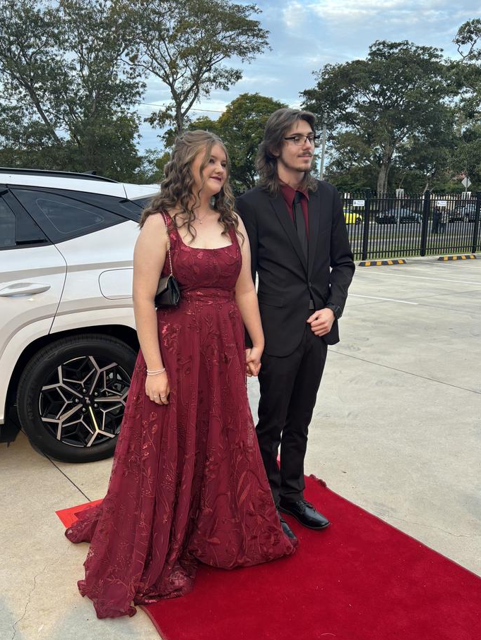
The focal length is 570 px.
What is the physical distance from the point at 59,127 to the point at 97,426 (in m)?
28.4

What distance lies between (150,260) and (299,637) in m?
1.50

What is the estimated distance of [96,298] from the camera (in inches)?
128

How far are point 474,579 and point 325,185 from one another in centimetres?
187

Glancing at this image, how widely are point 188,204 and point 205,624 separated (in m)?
1.60

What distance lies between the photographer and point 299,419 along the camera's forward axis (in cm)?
278

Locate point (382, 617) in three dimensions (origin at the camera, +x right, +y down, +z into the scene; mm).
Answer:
(545, 1144, 2186)

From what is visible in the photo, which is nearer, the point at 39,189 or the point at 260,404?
the point at 260,404

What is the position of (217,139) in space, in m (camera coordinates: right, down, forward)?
(-0.09, -0.71, 2.23)

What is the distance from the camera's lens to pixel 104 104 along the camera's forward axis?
28.8 meters

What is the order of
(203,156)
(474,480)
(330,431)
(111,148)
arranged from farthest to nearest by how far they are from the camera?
(111,148) → (330,431) → (474,480) → (203,156)

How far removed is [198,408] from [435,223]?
17.9 metres

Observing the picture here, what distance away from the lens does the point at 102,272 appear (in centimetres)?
332

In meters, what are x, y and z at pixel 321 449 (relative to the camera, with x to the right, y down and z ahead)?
(0.53, 0.85, 3.72)

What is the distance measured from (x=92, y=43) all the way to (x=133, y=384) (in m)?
30.2

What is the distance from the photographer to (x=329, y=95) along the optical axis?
45518 millimetres

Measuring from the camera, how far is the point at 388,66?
139 feet

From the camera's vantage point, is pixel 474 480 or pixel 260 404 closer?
pixel 260 404

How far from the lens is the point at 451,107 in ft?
145

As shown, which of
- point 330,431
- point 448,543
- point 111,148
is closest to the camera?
point 448,543

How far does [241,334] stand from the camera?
2.39 meters

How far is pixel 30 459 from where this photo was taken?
350 centimetres

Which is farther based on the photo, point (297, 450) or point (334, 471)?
point (334, 471)
